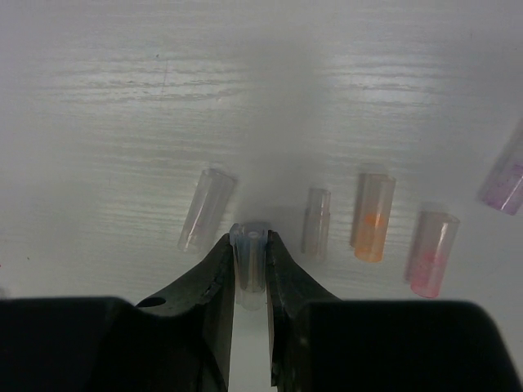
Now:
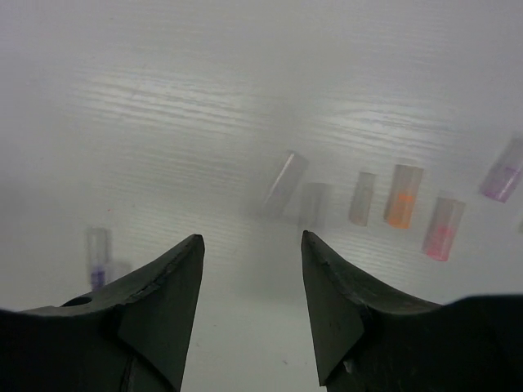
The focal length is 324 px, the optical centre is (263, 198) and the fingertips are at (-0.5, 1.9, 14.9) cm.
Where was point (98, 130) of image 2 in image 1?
out of view
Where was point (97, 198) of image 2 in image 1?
out of view
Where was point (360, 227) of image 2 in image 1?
[318, 261]
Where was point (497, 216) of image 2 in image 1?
[503, 230]
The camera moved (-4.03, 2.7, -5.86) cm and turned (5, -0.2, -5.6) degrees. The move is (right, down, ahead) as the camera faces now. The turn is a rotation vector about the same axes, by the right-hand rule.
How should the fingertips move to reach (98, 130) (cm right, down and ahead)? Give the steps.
In image 1: out of view, so can't triangulate
Depth ≈ 21.0 cm
Right of the camera = (x - centre x) · depth / focal length = (98 - 263) · 21.0 / 324 = -10.7 cm
Down from the camera = (y - centre y) · depth / focal length = (130 - 198) · 21.0 / 324 = -4.4 cm
From the fingertips = (right, down, depth) - fingertips = (-10.7, -4.4, 21.0) - (-0.5, 1.9, 14.9) = (-10.2, -6.3, 6.1) cm
Would closing now pinch that exact spot? no
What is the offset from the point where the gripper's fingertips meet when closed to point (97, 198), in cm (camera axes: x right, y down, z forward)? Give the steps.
In image 1: out of view, so can't triangulate
Depth ≈ 22.0 cm
Right of the camera = (x - centre x) · depth / focal length = (97 - 263) · 22.0 / 324 = -11.3 cm
Down from the camera = (y - centre y) · depth / focal length = (198 - 198) · 22.0 / 324 = 0.0 cm
From the fingertips = (right, down, depth) - fingertips = (-11.3, 0.0, 22.0) - (-0.5, 1.9, 14.9) = (-10.8, -1.9, 7.1) cm
Would closing now pinch that exact spot? no
